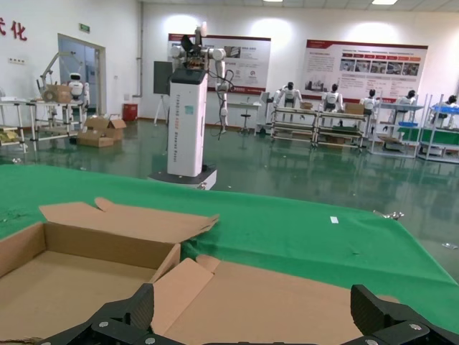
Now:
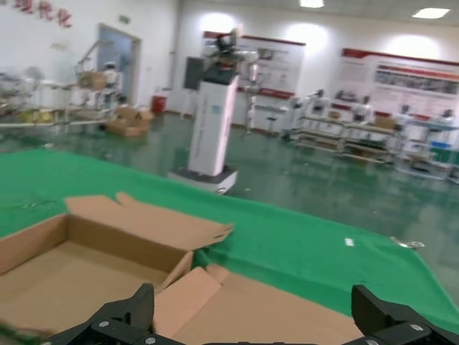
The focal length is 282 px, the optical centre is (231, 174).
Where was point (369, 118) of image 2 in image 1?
[339, 105]
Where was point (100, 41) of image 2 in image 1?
[60, 52]
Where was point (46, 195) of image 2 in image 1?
[19, 209]
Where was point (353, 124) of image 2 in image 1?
[325, 113]
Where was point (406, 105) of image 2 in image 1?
[372, 89]
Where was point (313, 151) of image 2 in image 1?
[290, 143]
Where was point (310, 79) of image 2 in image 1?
[279, 73]
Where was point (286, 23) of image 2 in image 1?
[250, 19]
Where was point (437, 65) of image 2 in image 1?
[397, 49]
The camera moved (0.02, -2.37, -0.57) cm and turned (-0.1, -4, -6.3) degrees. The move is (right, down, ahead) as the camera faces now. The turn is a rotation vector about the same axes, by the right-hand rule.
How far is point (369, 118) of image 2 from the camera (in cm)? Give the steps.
Match in image 1: (339, 105)
Lens distortion: small
With the camera's turn undone = (339, 105) rotated by (0.1, 4, 6.3) degrees = (370, 116)
Parallax in y = 116 - 118 = -2 px, too small to triangulate
Depth by eye ≈ 563.7 cm
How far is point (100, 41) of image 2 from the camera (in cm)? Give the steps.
Match in image 1: (60, 52)
Lens distortion: small
With the camera's turn undone = (60, 52) rotated by (0.1, 4, 6.3) degrees = (99, 40)
Parallax in x = 99 - 100 = -1 px, too small to triangulate
Depth by eye ≈ 521.5 cm
